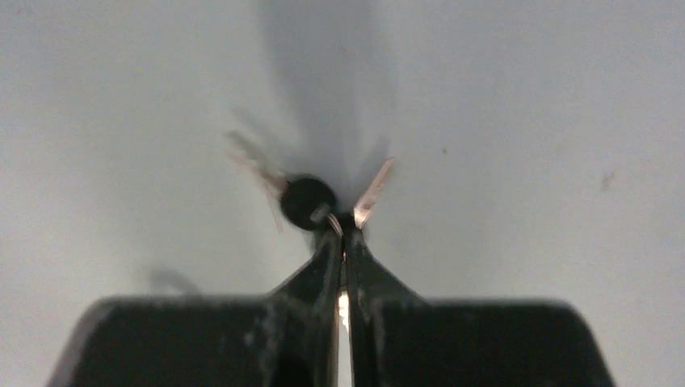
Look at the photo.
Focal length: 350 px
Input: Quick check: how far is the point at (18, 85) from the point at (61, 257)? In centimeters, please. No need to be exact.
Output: 9 cm
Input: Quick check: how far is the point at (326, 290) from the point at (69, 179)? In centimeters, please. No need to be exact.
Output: 15 cm
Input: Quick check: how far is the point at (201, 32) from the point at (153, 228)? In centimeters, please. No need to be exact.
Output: 9 cm
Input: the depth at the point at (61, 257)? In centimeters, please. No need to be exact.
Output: 18 cm
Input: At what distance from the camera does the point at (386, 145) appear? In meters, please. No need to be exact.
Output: 0.14 m
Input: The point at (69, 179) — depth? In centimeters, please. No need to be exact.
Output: 16 cm
